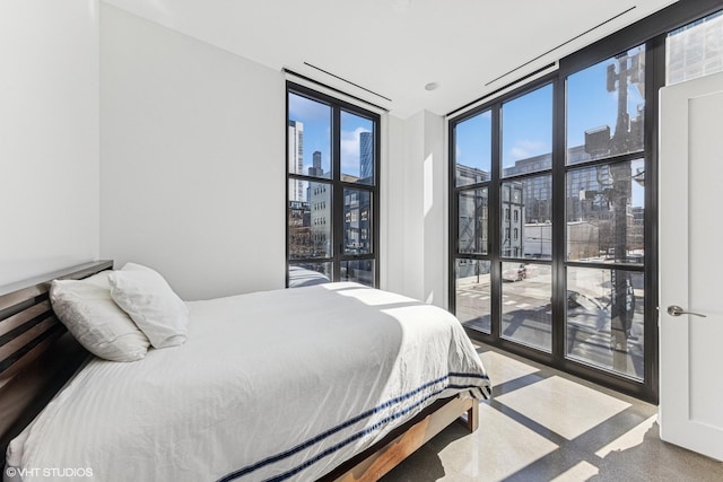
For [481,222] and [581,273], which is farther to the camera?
[481,222]

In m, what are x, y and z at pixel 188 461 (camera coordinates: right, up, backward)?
(-0.52, -0.66, -0.82)

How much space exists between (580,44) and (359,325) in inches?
122

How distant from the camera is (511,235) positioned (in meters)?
3.19

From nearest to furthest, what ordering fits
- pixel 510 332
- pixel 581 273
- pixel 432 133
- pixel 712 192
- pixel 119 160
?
1. pixel 712 192
2. pixel 119 160
3. pixel 581 273
4. pixel 510 332
5. pixel 432 133

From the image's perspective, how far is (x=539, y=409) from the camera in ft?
6.83

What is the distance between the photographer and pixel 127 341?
1097mm

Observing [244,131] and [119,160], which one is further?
[244,131]

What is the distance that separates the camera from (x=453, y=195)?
3.80 metres

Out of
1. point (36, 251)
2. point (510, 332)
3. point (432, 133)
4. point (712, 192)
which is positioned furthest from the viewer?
point (432, 133)

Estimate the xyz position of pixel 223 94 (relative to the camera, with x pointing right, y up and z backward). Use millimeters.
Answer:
(-1295, 1375, -2551)

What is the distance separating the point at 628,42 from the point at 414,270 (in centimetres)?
293

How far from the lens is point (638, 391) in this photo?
2217 mm

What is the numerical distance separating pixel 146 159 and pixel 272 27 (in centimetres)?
151

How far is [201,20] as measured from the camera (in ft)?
7.33

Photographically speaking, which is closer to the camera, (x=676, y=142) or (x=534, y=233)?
(x=676, y=142)

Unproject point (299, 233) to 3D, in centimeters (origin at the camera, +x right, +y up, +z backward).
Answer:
(-70, 9, -311)

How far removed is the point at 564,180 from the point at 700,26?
1.27 m

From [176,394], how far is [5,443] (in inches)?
13.7

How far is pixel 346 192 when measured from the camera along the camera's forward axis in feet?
11.4

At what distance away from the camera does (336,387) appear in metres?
1.17

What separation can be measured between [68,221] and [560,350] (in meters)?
3.97

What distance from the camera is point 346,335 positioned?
4.54 ft
